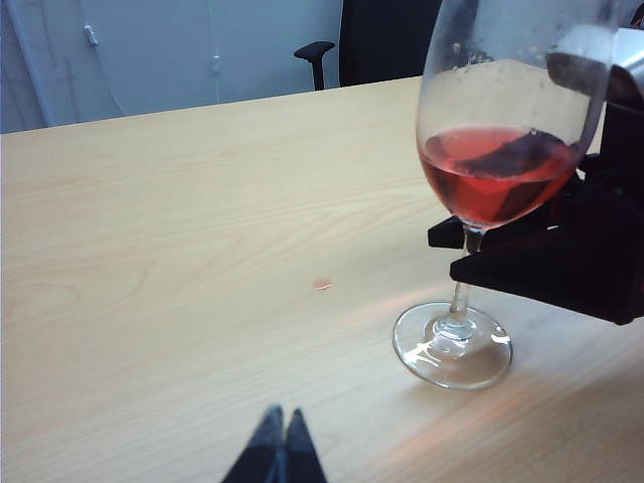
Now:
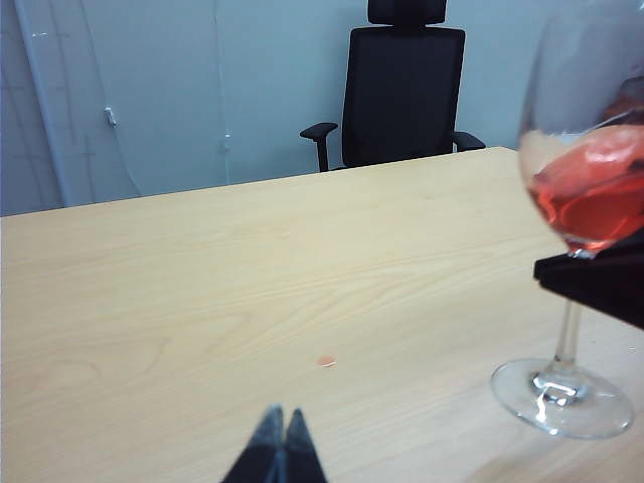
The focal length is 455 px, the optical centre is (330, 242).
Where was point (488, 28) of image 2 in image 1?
out of view
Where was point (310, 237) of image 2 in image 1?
[304, 158]
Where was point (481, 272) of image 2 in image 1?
hidden
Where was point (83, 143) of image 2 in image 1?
[62, 64]
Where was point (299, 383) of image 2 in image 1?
[293, 306]
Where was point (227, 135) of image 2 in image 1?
[217, 56]
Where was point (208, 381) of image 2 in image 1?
[197, 304]
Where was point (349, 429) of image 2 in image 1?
[346, 351]
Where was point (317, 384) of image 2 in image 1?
[312, 307]
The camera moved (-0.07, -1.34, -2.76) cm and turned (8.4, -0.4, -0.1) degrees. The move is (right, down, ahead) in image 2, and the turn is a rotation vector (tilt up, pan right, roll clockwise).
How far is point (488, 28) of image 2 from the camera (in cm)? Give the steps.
In image 1: out of view, so can't triangulate
Depth ~ 205.6 cm
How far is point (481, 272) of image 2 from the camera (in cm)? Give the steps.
In image 1: hidden, so can't triangulate
Depth ~ 49.3 cm
